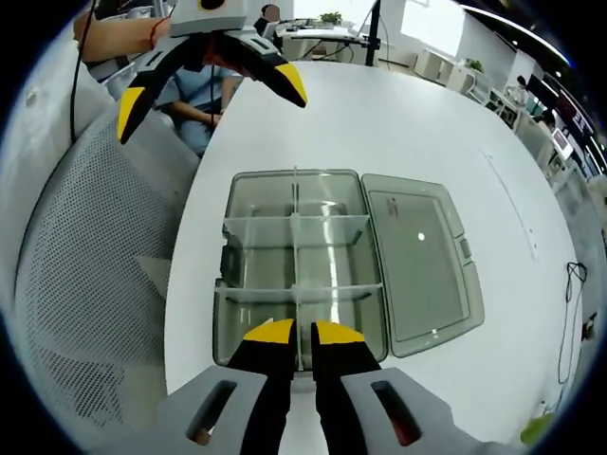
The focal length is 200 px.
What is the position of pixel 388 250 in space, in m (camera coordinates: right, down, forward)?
(0.071, 0.016, 0.159)

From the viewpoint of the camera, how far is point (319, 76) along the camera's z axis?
41.3cm

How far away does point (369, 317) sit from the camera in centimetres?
14.0

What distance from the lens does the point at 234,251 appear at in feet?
0.52

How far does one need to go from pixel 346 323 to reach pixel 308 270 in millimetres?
58

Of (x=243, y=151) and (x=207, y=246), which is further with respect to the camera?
(x=243, y=151)

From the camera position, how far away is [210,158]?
0.821 ft

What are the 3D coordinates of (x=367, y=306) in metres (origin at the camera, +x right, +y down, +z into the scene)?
(0.050, 0.059, 0.146)

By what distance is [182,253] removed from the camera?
18.3 centimetres

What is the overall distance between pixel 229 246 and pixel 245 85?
45.7 centimetres

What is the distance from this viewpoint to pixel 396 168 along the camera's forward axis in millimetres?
243

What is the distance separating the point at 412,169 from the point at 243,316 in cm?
27.5

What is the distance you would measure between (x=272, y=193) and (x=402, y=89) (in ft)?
1.72

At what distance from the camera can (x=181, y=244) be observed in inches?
7.41

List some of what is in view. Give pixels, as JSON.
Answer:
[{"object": "grey mesh chair", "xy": [86, 285]}]

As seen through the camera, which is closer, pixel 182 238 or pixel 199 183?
pixel 182 238

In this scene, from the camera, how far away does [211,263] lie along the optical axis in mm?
179
